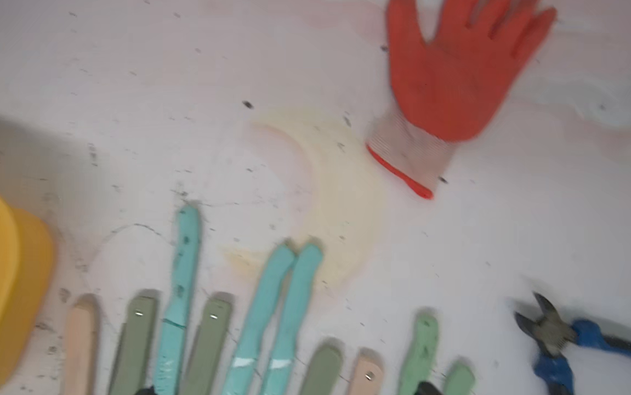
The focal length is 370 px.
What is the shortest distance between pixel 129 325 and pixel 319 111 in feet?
0.749

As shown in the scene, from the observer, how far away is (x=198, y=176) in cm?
30.8

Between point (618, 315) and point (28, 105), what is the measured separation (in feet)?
1.731

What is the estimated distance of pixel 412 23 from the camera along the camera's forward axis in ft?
1.123

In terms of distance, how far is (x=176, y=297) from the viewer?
28.0 centimetres

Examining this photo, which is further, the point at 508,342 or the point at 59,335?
the point at 508,342

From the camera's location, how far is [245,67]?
0.331m

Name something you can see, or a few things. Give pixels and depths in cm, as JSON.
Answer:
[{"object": "red glove", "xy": [459, 62], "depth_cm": 33.6}]

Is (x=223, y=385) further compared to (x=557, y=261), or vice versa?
(x=557, y=261)

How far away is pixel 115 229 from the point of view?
292 millimetres

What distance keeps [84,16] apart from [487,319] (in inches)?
16.99

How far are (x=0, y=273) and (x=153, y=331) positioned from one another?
0.132 meters

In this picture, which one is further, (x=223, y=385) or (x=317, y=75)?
(x=317, y=75)

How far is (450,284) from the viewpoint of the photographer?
31.6cm

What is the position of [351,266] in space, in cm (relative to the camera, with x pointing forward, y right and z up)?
(30.9, 2.8, -5.3)

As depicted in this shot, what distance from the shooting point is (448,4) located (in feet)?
1.164

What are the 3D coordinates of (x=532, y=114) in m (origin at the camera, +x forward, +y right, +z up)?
(0.353, 0.193, 0.070)

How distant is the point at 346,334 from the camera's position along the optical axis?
299mm
